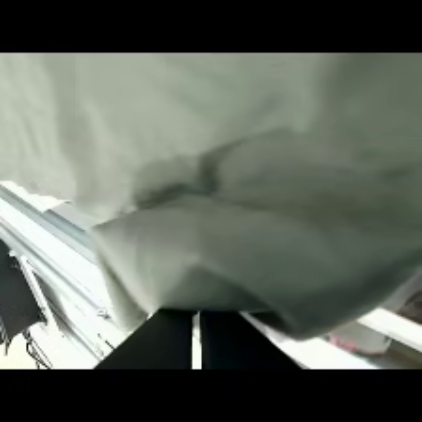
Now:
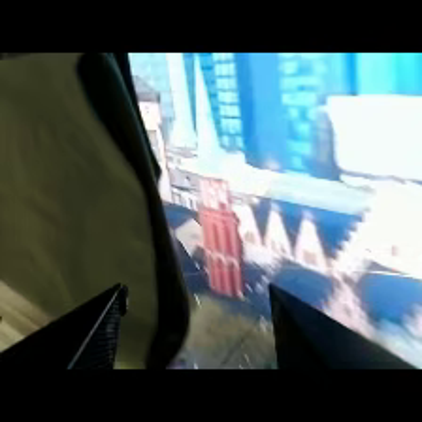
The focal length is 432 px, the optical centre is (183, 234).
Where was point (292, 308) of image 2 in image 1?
on the gripper
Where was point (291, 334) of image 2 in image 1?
on the gripper
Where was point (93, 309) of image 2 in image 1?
on the gripper
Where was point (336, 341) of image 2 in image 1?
on the gripper
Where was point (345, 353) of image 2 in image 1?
on the gripper
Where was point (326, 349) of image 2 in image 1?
on the gripper
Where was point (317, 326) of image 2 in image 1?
on the gripper
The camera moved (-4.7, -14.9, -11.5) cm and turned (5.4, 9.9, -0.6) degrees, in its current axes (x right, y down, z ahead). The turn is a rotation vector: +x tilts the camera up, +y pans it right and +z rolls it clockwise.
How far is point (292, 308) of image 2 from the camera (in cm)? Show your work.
Same point in image 1: it moves with the camera, so can't triangulate
Depth ~ 14.4 cm
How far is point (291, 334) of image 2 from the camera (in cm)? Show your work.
Same point in image 1: it moves with the camera, so can't triangulate
Depth ~ 14.3 cm
